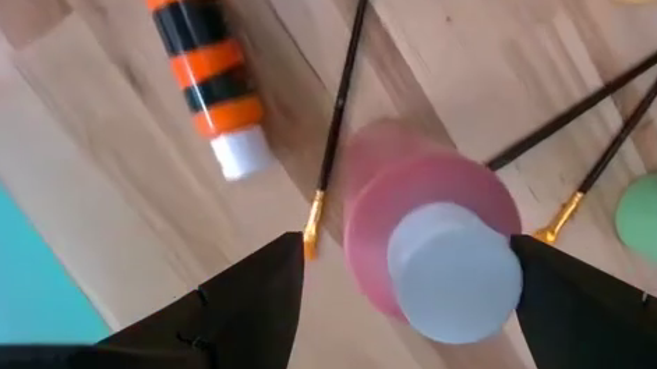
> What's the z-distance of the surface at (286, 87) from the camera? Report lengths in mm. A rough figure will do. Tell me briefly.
The range from the camera to the surface at (286, 87) is 248 mm.
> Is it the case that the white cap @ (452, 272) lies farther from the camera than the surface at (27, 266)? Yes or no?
no
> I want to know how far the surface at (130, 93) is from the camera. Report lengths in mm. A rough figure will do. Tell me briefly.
From the lens, the surface at (130, 93) is about 252 mm away.
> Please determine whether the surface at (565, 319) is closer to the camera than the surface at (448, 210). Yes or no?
yes
